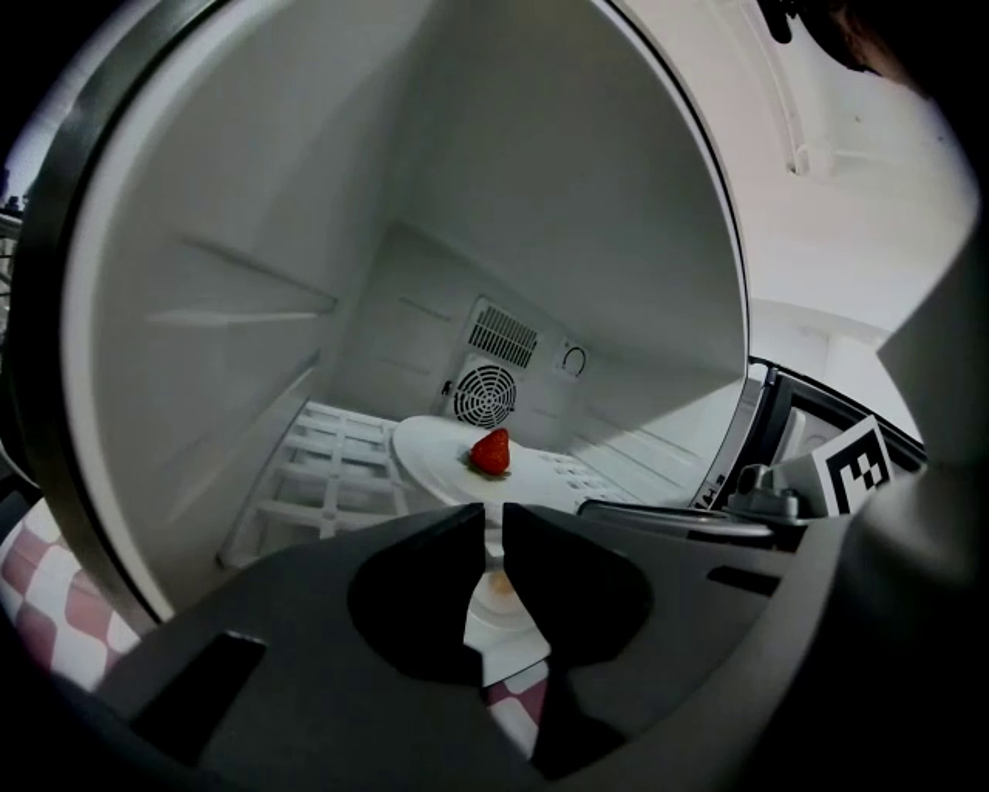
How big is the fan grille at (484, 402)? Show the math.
True size ≈ 7.5 cm
Endpoints: (484, 365), (484, 427)
Size in pixels = 427 - 365 = 62 px
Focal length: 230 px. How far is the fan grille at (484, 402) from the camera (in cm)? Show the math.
Depth = focal length · true size / size in pixels = 230 · 7.5 / 62 = 27.8 cm
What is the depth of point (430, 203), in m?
0.144
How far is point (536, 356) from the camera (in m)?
0.294
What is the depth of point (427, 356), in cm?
22.8
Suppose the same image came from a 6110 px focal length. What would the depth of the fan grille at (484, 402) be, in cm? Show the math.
Depth = focal length · true size / size in pixels = 6110 · 7.5 / 62 = 739.1 cm
